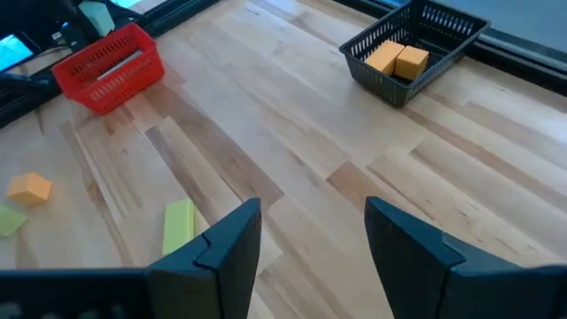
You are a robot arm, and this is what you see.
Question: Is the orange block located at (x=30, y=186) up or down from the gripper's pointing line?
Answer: Down.

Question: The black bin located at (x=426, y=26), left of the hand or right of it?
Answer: Right.

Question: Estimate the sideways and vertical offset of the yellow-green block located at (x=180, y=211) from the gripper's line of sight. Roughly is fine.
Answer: Left by 136 mm, down by 112 mm.

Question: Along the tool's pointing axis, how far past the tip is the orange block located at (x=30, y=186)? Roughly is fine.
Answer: 237 mm.

